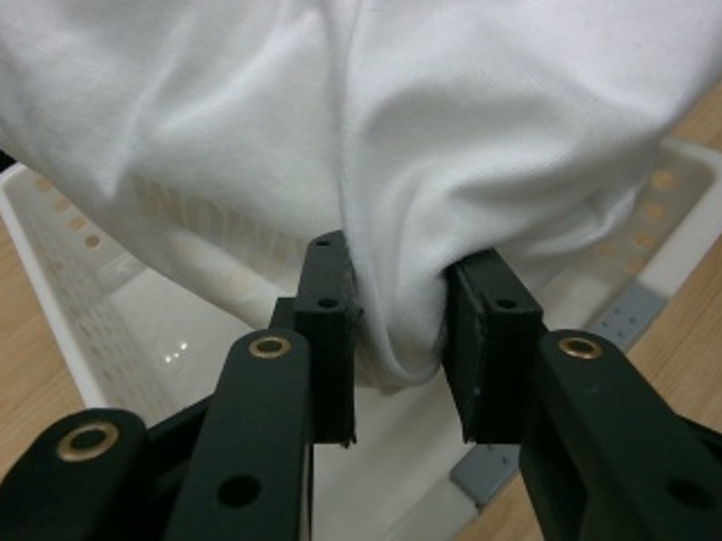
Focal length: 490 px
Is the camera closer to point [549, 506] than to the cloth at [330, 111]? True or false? True.
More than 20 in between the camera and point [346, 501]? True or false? False.
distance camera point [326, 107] ~0.099 m.
